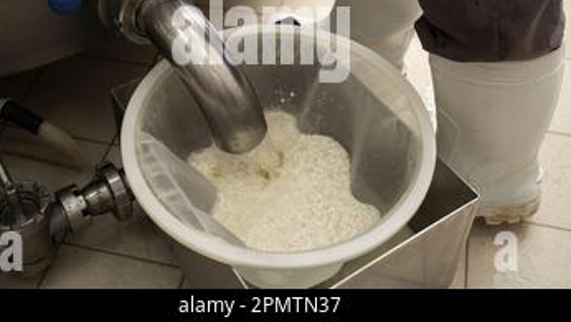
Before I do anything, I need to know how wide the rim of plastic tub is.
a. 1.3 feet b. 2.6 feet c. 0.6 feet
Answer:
a.
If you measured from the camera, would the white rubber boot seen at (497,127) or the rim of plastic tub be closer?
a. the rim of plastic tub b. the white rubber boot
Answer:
a.
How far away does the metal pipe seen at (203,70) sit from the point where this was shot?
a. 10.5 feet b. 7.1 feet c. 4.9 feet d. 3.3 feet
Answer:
c.
